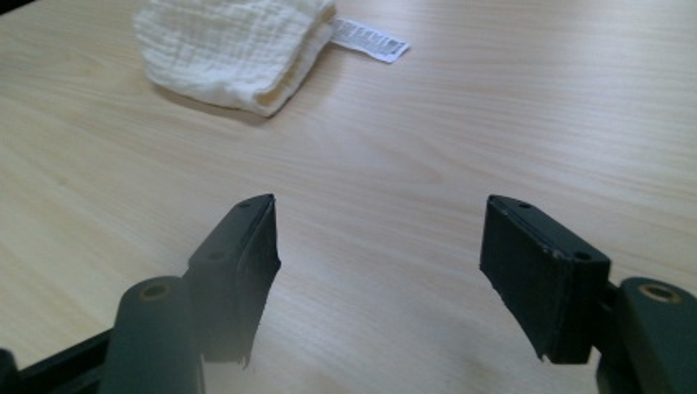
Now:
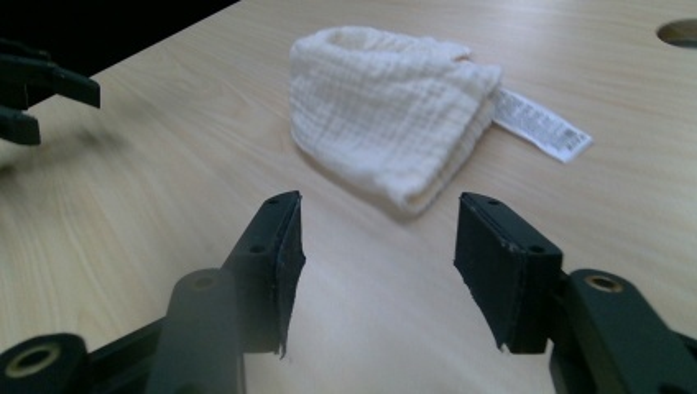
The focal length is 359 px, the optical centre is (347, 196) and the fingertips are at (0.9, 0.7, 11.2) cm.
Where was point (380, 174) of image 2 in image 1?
[230, 82]
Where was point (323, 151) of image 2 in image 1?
[176, 78]
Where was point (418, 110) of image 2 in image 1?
[259, 27]
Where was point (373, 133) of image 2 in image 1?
[223, 54]
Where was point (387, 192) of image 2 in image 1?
[237, 96]
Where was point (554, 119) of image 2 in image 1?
[381, 35]
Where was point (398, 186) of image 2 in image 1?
[247, 88]
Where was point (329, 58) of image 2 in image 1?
out of view
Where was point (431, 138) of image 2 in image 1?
[274, 50]
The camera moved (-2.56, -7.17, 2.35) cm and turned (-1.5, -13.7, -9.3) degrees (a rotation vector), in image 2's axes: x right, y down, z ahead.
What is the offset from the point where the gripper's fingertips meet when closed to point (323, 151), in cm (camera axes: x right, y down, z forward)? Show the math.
Same point in image 1: (176, 78)
Lens distortion: small
With the camera's turn undone = (176, 78) rotated by (1.5, 13.7, 9.3) degrees = (291, 59)
Disparity in y = 59 - 151 = -92 px
Pixels from centre = 59 - 196 = -137 px
Depth = (focal length * move down - pixels from centre * move ahead) / disparity = (359 * (-7.17) - (-137) * 2.35) / (-92) = (-2574.03 - (-321.95)) / (-92) = -2252.08 / (-92) = 24.5 cm
Right of the camera = (x - centre x) * depth / focal length = (323 - 347) * 24.5 / 359 = -1.6 cm
Down from the camera = (y - centre y) * depth / focal length = (151 - 196) * 24.5 / 359 = -3.1 cm
From the fingertips = (right, down, depth) - fingertips = (-1.6, -3.1, 24.5) - (0.9, 0.7, 11.2) = (-2.5, -3.8, 13.3) cm
Would closing now pinch that exact spot? no
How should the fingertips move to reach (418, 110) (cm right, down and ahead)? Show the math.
Same point in image 1: (259, 27)
Lens distortion: small
With the camera's turn undone = (259, 27) rotated by (1.5, 13.7, 9.3) degrees = (374, 14)
Disparity in y = 14 - 110 = -96 px
Pixels from centre = 14 - 196 = -182 px
Depth = (focal length * move down - pixels from centre * move ahead) / disparity = (359 * (-7.17) - (-182) * 2.35) / (-96) = (-2574.03 - (-427.7)) / (-96) = -2146.33 / (-96) = 22.4 cm
Right of the camera = (x - centre x) * depth / focal length = (418 - 347) * 22.4 / 359 = 4.4 cm
Down from the camera = (y - centre y) * depth / focal length = (110 - 196) * 22.4 / 359 = -5.4 cm
From the fingertips = (right, down, depth) - fingertips = (4.4, -5.4, 22.4) - (0.9, 0.7, 11.2) = (3.5, -6.1, 11.2) cm
Would closing now pinch that exact spot? no
